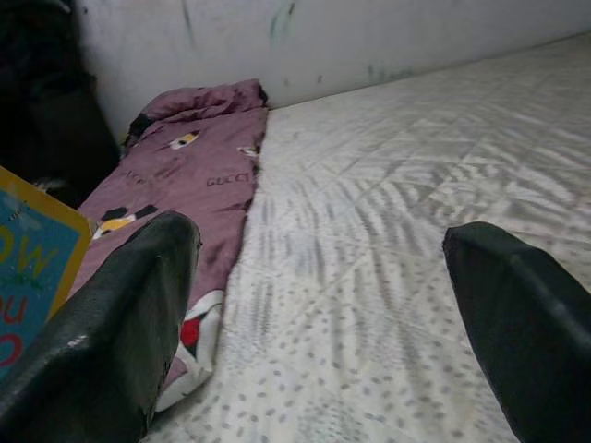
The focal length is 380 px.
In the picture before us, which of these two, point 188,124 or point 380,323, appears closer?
point 380,323

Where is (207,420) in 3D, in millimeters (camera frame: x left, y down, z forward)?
(77, 177, 326)

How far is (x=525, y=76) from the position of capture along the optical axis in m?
1.039

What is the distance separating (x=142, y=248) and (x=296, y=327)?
0.352 meters

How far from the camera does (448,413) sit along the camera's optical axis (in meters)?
0.290

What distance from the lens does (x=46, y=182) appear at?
1.100 m

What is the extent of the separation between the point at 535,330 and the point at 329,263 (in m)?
0.427

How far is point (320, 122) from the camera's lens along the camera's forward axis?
1.085 m

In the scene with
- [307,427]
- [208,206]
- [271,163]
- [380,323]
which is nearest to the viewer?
[307,427]

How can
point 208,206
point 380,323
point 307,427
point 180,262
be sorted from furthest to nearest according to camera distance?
point 208,206, point 380,323, point 307,427, point 180,262

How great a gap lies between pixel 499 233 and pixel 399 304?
1.088 feet

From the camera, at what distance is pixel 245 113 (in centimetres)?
122.2

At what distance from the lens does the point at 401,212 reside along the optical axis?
562 millimetres

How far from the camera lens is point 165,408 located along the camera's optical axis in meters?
0.332

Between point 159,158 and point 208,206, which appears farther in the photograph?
point 159,158

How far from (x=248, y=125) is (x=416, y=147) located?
1.683ft

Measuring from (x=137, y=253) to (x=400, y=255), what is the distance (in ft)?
1.427

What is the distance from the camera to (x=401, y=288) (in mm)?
422

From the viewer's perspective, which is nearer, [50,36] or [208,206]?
[208,206]

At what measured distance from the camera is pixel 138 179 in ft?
3.022

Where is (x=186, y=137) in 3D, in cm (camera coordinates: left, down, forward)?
(33.0, -24.1, 114.3)

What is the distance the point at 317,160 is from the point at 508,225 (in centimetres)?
43.6

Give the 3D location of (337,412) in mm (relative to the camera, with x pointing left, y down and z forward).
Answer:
(-35, 162, 310)
